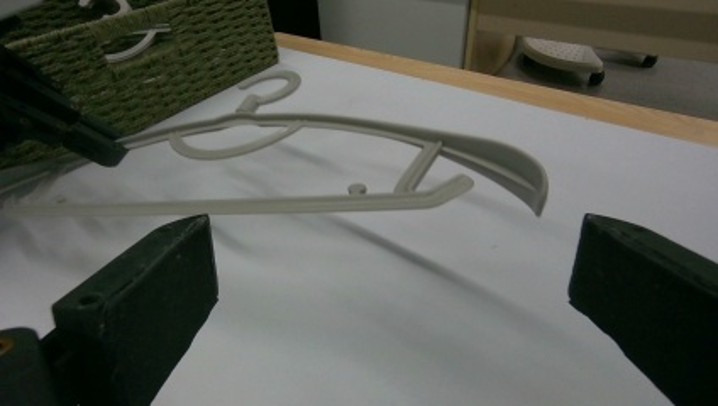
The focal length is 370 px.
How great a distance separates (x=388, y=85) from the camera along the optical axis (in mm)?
482

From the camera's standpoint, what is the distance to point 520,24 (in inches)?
51.90

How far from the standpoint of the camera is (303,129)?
41.5cm

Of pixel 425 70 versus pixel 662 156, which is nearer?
pixel 662 156

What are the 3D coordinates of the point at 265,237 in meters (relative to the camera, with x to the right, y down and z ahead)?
(-0.075, 0.028, 0.297)

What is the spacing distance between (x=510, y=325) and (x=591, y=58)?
1816 mm

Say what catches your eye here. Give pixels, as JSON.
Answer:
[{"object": "hanger", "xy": [364, 126]}]

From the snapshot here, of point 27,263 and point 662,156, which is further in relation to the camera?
point 662,156

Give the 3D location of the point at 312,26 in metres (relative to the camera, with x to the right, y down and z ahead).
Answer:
(-0.192, -0.738, 1.533)

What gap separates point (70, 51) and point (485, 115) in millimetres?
433

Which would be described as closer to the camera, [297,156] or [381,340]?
[381,340]

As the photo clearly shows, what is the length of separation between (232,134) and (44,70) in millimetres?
181

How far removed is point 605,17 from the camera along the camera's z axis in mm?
1158

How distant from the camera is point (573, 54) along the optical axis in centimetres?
162.7

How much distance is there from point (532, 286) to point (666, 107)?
1.694 m

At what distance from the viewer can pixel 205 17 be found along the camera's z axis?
45.4cm

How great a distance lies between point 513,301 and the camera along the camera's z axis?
0.239 meters

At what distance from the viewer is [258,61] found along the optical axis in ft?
1.754
